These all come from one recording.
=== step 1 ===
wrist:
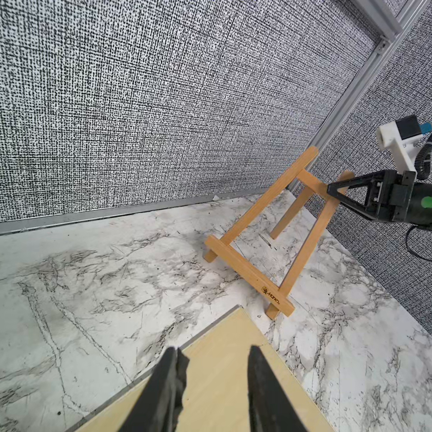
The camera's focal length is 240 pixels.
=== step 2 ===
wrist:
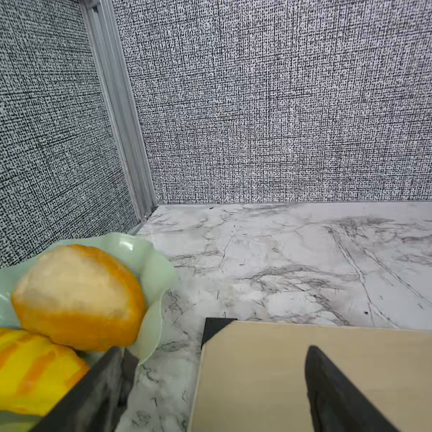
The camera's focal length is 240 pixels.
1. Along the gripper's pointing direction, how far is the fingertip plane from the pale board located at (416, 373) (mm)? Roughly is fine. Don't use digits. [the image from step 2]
fifty-eight millimetres
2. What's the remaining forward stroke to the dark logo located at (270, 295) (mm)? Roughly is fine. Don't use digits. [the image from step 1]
two hundred fifty millimetres
